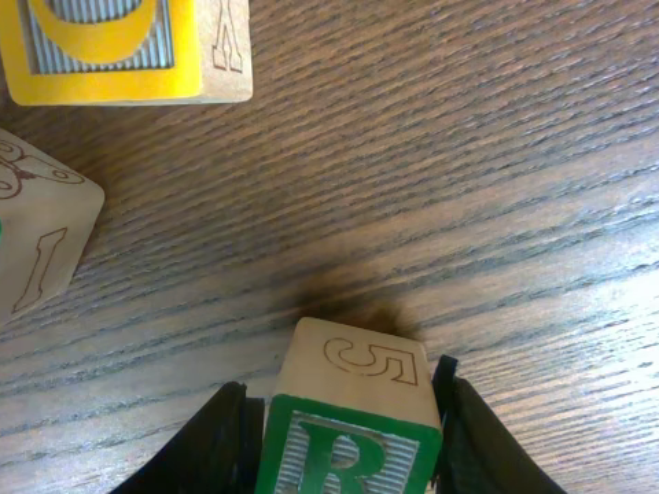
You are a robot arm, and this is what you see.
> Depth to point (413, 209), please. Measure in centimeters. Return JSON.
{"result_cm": 9.7}
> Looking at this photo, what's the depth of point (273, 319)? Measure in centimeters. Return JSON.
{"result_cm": 10.7}
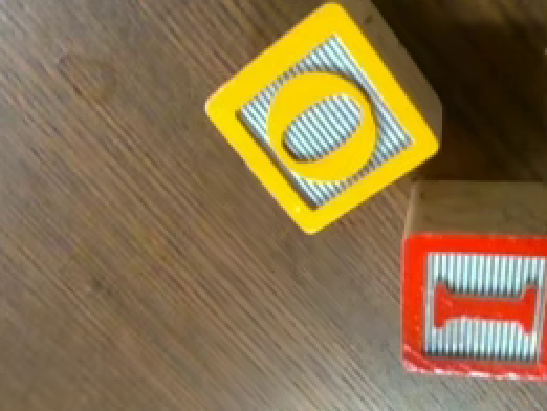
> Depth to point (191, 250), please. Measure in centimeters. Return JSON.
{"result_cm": 16.9}
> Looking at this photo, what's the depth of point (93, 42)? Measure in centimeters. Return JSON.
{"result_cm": 15.6}
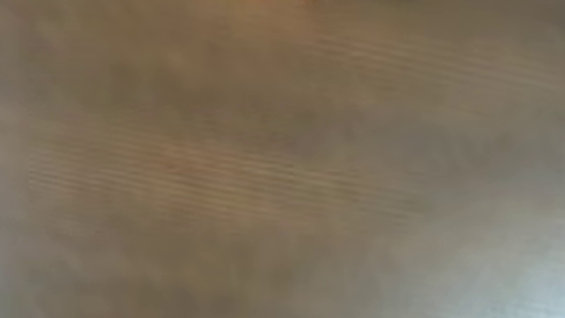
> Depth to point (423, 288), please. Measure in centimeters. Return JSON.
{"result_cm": 21.9}
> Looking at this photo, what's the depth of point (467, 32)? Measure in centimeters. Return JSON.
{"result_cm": 19.4}
